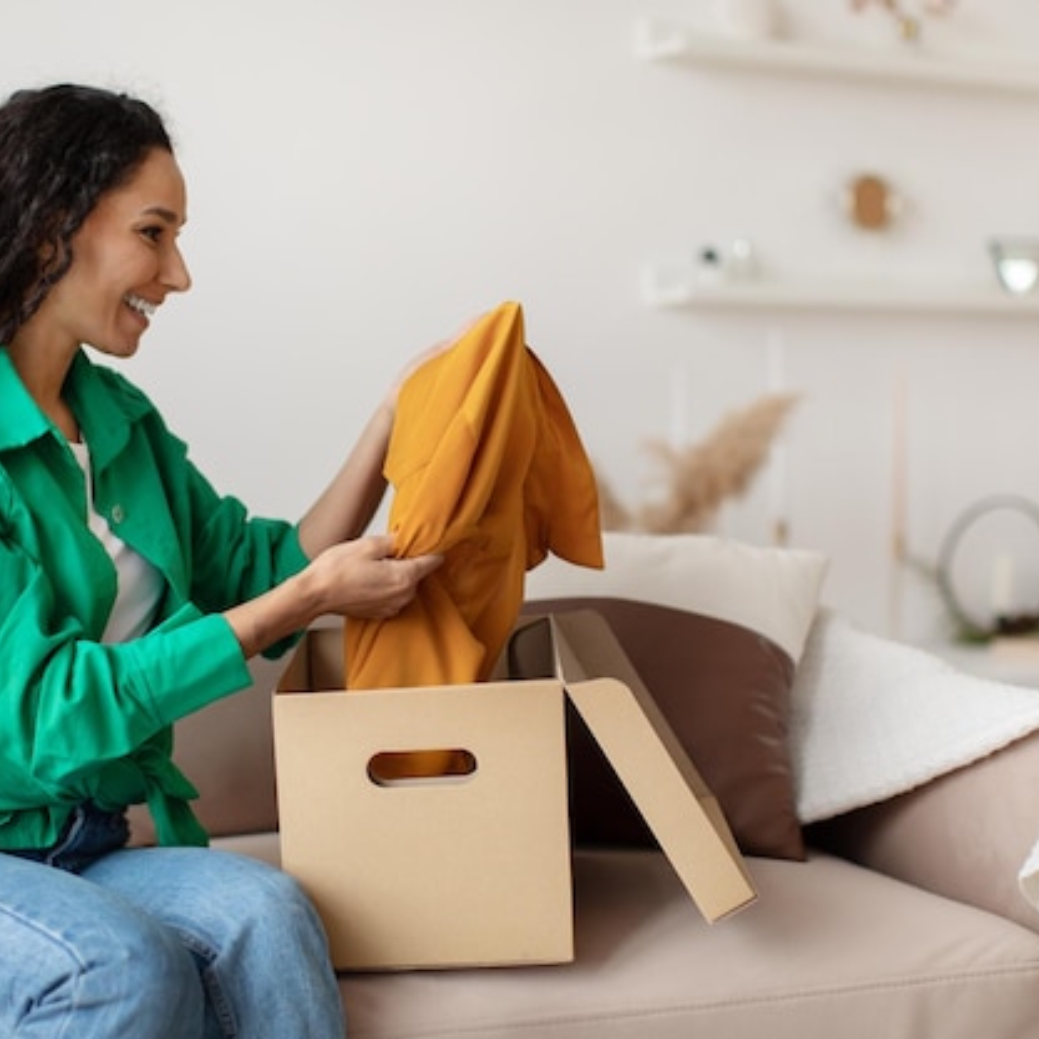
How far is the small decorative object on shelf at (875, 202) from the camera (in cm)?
362.0
